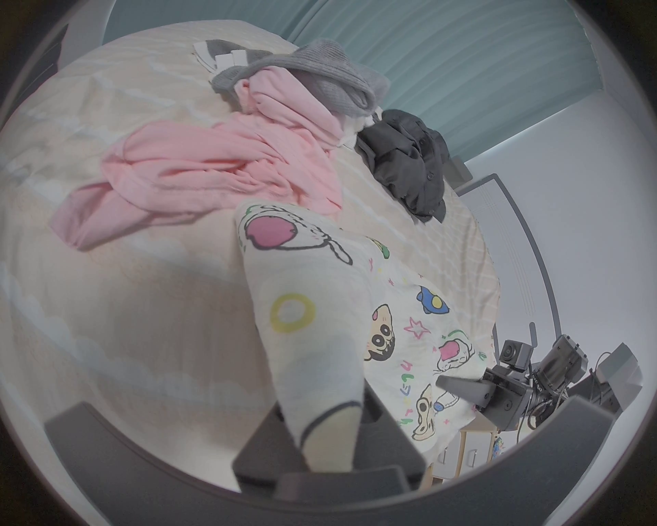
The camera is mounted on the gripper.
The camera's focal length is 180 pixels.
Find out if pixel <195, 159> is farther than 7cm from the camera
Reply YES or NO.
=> YES.
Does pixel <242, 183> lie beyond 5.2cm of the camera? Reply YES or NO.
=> YES.
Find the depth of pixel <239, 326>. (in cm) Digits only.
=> 11
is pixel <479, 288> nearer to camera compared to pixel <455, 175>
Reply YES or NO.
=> YES.
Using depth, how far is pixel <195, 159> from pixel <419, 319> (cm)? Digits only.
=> 28
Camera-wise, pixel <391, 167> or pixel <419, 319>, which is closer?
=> pixel <419, 319>
